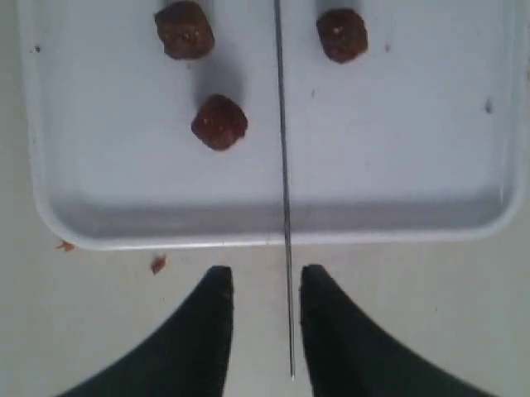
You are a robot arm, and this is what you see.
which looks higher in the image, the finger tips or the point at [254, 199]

the point at [254, 199]

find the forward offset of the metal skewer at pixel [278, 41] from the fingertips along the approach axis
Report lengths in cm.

12.5 cm

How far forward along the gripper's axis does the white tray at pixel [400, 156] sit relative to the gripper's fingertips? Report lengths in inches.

4.7 in

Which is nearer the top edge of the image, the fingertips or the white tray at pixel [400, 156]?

the white tray at pixel [400, 156]

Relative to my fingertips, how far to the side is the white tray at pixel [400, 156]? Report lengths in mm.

right: 77 mm

